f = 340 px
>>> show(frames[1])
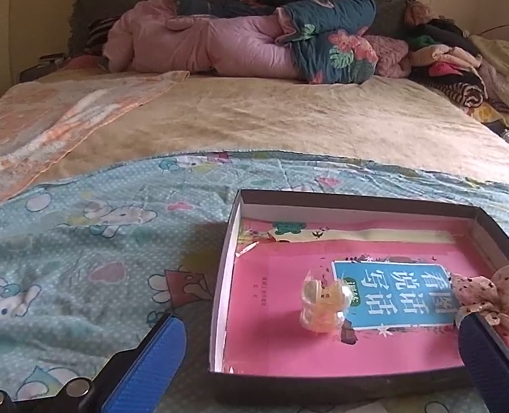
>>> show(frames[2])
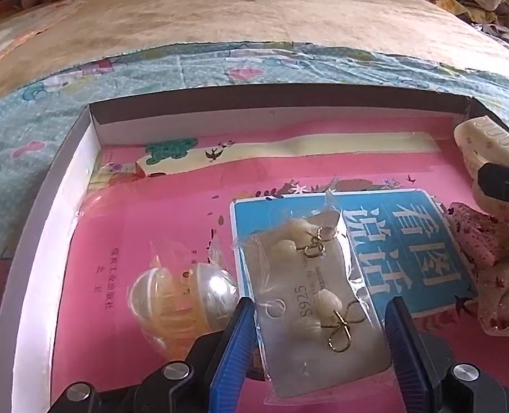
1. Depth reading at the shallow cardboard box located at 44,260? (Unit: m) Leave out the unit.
0.142
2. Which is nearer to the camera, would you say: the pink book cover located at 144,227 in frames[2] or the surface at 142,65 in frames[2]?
pink book cover located at 144,227 in frames[2]
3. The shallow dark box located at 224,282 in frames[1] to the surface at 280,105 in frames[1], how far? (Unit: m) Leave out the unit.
0.670
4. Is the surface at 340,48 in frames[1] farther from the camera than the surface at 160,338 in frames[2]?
yes
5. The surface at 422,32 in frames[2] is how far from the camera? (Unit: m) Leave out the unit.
0.540
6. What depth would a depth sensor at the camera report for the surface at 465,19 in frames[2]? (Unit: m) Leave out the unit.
1.190
